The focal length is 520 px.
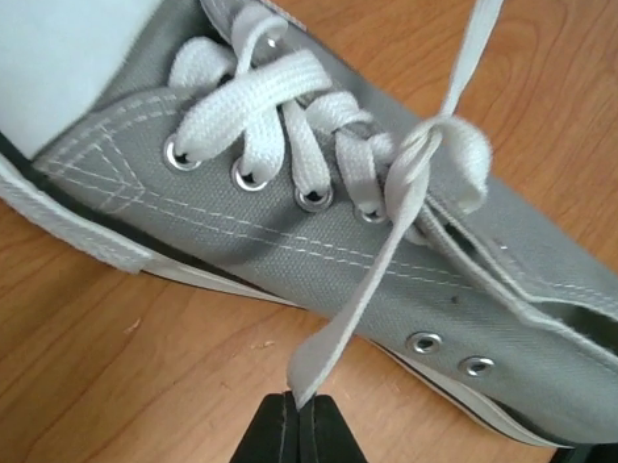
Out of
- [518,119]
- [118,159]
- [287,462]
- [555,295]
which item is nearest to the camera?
[287,462]

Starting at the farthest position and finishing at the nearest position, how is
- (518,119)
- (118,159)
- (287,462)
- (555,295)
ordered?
(518,119), (555,295), (118,159), (287,462)

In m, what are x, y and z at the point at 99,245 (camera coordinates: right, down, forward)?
(-0.052, 0.003, 0.126)

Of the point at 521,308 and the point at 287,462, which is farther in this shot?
the point at 521,308

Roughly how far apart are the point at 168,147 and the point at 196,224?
0.72 inches

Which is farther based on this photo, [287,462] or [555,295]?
[555,295]

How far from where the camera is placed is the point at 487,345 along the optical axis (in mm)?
138

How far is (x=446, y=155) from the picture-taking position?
11.8 centimetres

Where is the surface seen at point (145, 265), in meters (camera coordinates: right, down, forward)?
(-0.042, 0.009, 0.131)

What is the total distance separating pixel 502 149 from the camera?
224mm

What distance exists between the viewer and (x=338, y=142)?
0.120 meters

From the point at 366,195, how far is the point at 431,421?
101 millimetres

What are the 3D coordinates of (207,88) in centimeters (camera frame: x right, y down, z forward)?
(-2.3, -3.2, 11.7)

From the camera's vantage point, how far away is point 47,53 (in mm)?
109

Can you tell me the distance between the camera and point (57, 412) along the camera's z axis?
133 mm

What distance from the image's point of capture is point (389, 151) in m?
0.119

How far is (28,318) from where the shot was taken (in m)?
0.135

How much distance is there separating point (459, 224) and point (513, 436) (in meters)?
0.098

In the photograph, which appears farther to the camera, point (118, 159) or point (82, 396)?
point (82, 396)

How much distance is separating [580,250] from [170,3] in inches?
5.44

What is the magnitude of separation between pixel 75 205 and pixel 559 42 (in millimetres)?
240

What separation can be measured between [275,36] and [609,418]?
143 mm

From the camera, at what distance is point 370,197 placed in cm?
12.2
